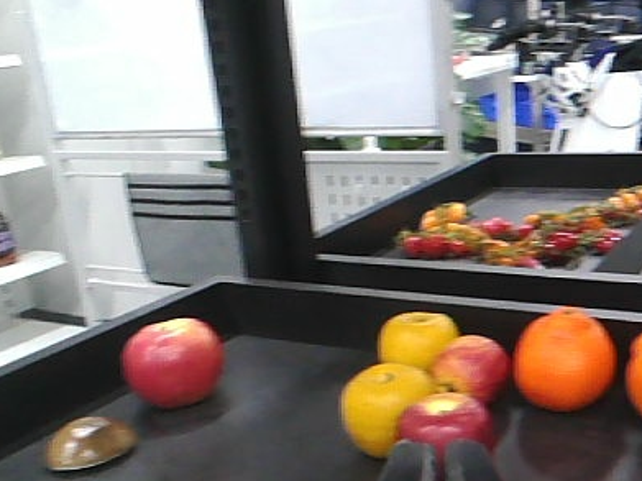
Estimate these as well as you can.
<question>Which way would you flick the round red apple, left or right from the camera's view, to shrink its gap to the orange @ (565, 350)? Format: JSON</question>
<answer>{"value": "right"}</answer>
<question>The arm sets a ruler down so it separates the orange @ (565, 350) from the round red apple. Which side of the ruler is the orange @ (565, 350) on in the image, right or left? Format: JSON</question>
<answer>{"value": "right"}</answer>
